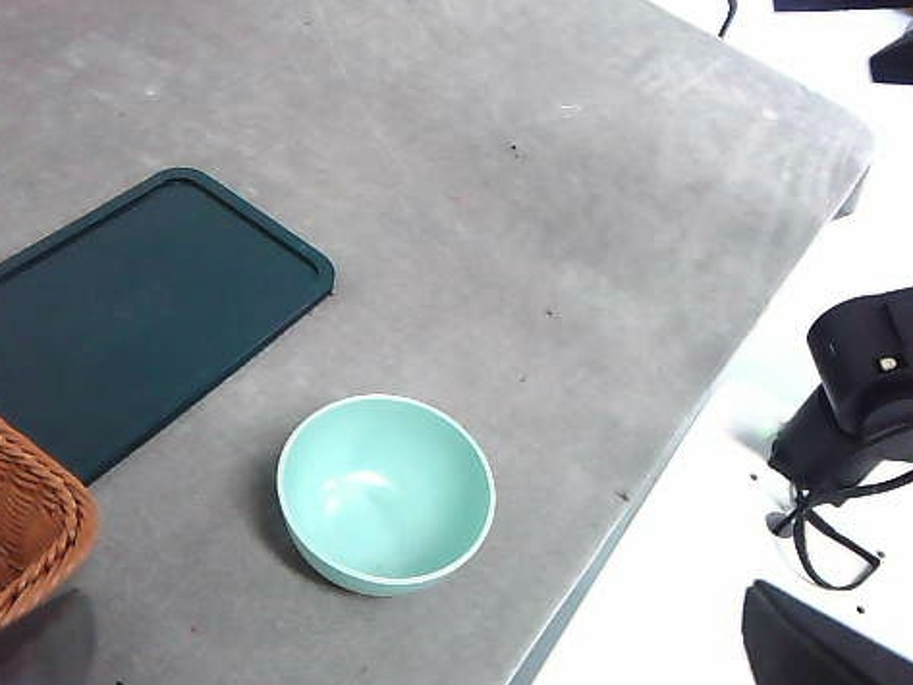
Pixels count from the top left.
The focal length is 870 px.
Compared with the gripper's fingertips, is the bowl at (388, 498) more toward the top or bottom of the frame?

Top.

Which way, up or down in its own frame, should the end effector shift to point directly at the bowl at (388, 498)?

Down.

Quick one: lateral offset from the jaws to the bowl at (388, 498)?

0.8in left.

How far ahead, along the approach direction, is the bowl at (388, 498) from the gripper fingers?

14.5in.

